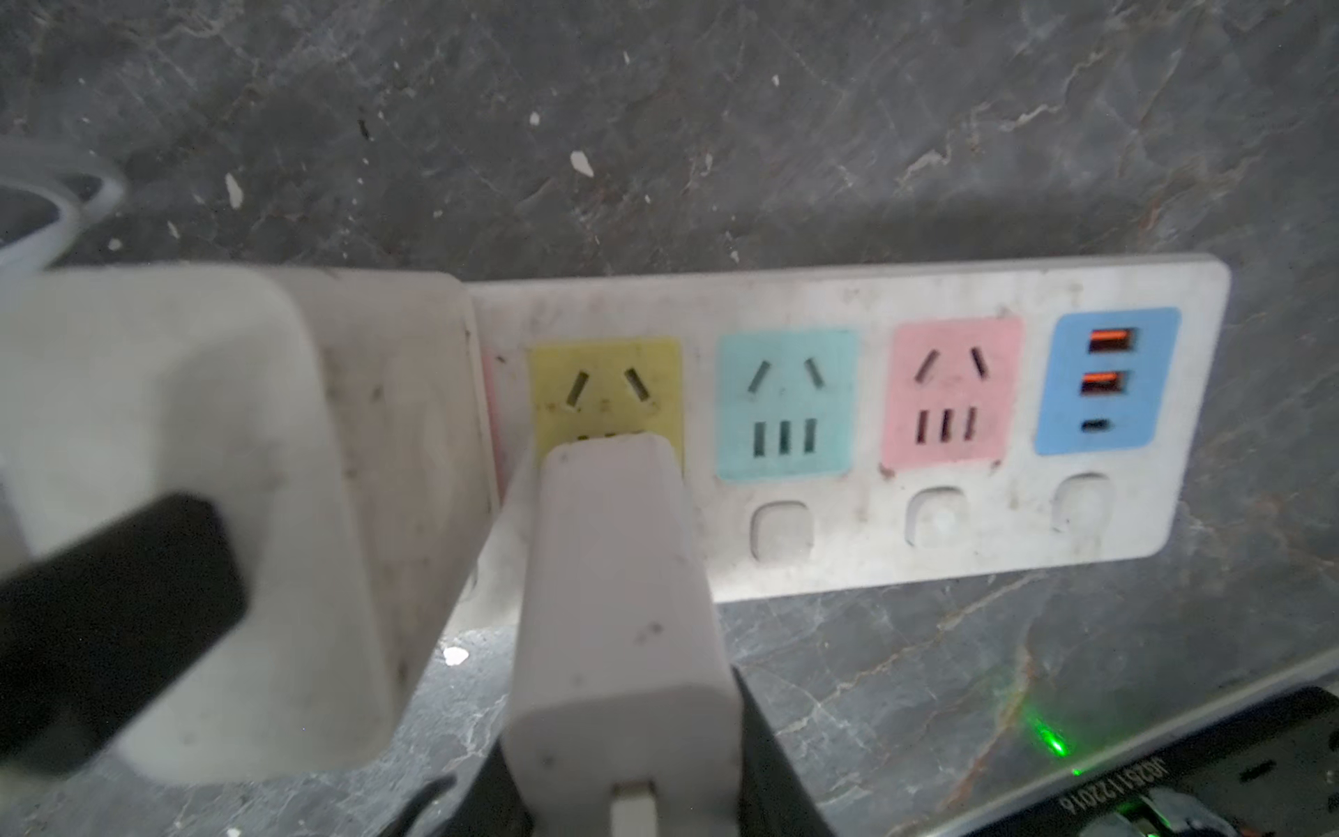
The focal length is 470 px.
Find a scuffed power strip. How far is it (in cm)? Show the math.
Location: (918, 423)
Opposite edges: (847, 268), (860, 586)
Apparent size = √((860 - 847)² + (586 - 268)²) = 318 px
True size ≈ 7.8 cm
Depth = focal length × true size / apparent size = 470 × 7.8 / 318 = 11.5 cm
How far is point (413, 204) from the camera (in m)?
0.12
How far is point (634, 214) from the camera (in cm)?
12.6
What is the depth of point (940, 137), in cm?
13.0
